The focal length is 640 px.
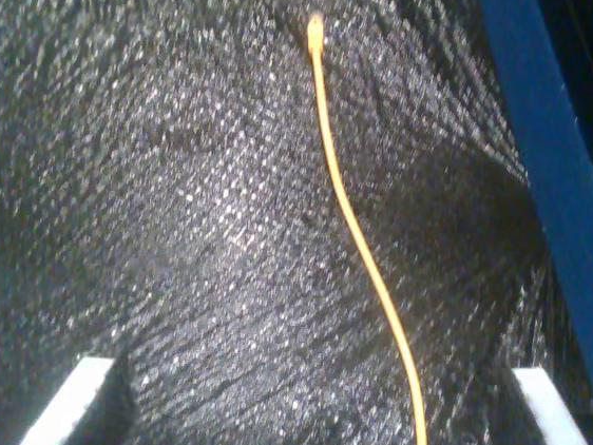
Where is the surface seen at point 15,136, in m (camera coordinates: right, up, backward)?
(-0.200, 0.061, -0.467)

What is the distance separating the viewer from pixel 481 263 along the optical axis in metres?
0.460

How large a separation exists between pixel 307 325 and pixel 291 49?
0.720 ft

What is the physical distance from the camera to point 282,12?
1.694 feet

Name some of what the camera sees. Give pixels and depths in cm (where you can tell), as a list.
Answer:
- plug (316, 32): 51.3 cm
- cable (361, 249)

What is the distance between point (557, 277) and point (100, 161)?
13.33 inches

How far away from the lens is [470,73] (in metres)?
0.511

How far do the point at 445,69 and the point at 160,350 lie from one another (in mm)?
305

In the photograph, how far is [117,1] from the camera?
50.5cm

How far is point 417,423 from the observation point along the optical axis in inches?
16.08

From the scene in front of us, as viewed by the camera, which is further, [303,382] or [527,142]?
[527,142]

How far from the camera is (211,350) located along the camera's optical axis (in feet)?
1.393

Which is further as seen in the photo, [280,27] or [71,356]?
[280,27]

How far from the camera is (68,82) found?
482 mm

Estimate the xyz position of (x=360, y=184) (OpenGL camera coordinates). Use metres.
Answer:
(0.048, 0.029, -0.477)

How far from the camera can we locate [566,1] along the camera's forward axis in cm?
55.0

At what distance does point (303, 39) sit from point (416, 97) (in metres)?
0.101
